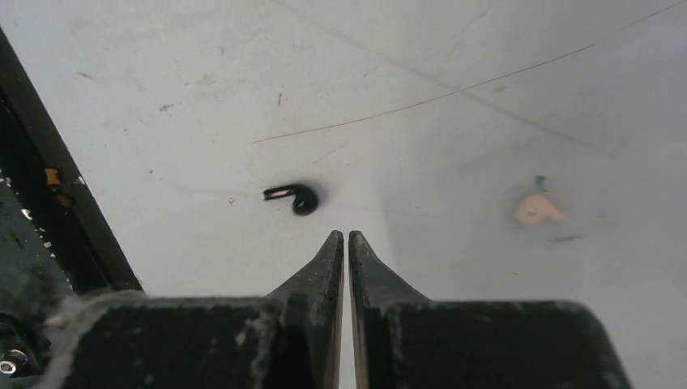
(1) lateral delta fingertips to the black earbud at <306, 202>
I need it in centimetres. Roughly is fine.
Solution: 2 centimetres left
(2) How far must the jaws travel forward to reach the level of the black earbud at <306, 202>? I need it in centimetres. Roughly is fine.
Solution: about 4 centimetres
